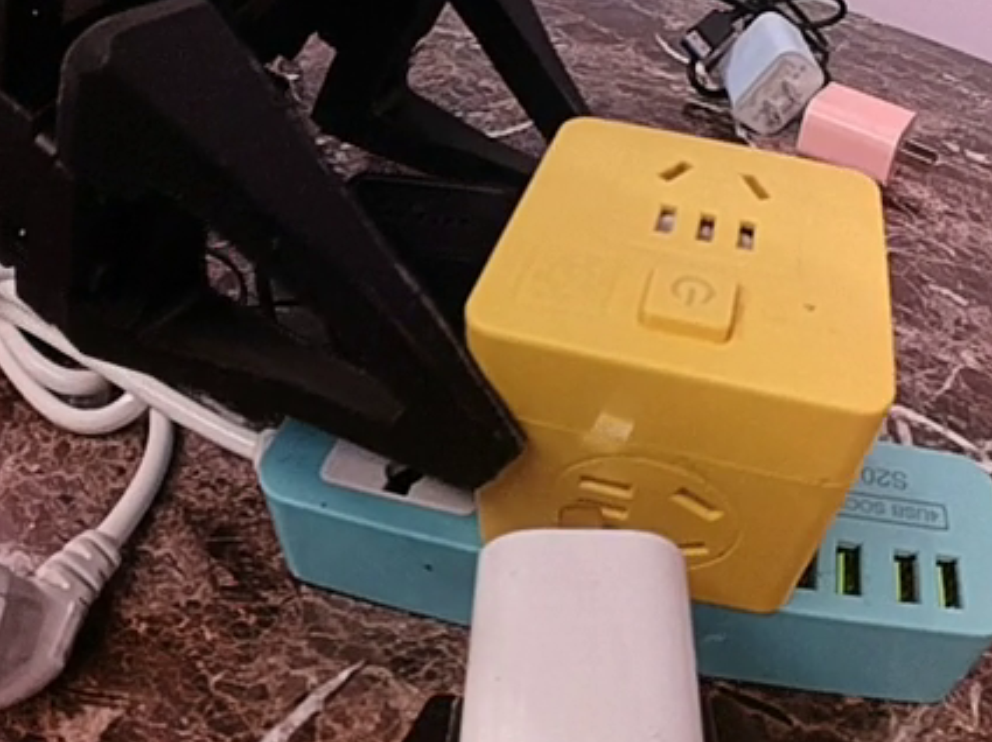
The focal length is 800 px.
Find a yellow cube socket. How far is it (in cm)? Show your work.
Location: (682, 311)
Opposite edges: (467, 308), (885, 413)
Span in the image = √((885 - 467)² + (413 - 308)²) = 431 px
Actual span ≈ 5.7 cm
Distance from the camera = focal length · actual span / span in the image = 800 · 5.7 / 431 = 10.6 cm
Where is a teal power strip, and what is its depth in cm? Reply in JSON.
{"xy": [906, 598], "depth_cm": 14.0}
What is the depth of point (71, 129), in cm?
8.0
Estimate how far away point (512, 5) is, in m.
0.151
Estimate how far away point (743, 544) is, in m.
0.118
